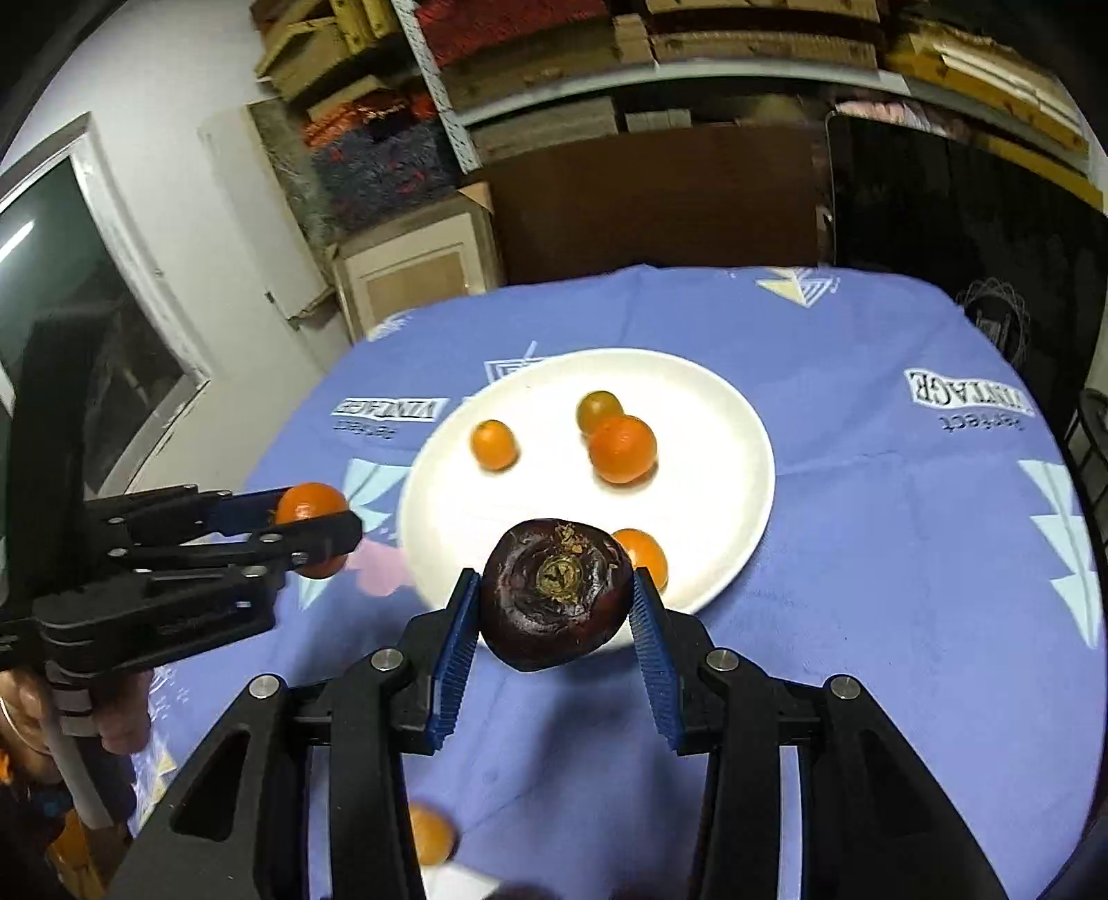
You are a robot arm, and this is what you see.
Which of the dark fruit @ (x=555, y=582) or the orange fruit @ (x=621, y=445) could the wrist camera touch with a longer straight move?
[A] the orange fruit
[B] the dark fruit
Answer: A
If the two were slid sideways, each keeping its distance from the camera, until they overlapped in the picture, which of the dark fruit @ (x=555, y=582) or the orange fruit @ (x=621, y=445) would be on top?
[A] the dark fruit
[B] the orange fruit
Answer: A
Moving your eyes upward from the bottom of the picture, which do you hit first: the dark fruit @ (x=555, y=582) or the orange fruit @ (x=621, y=445)?
[A] the orange fruit
[B] the dark fruit
Answer: B
